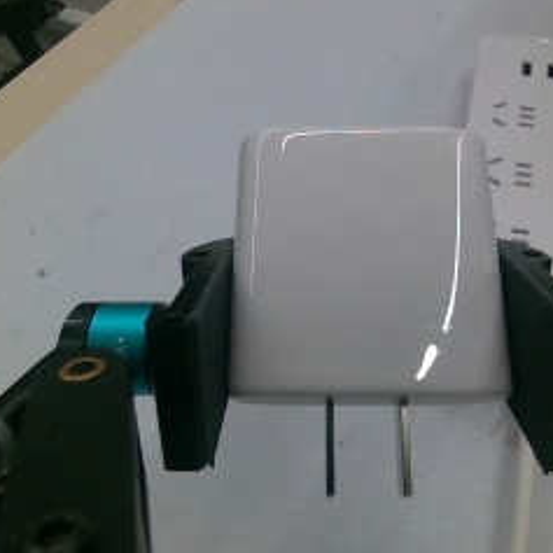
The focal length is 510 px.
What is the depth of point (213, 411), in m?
0.084
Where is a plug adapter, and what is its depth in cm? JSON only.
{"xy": [367, 309], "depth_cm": 9.1}
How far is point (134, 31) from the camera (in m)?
0.404
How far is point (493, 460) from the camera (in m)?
0.212
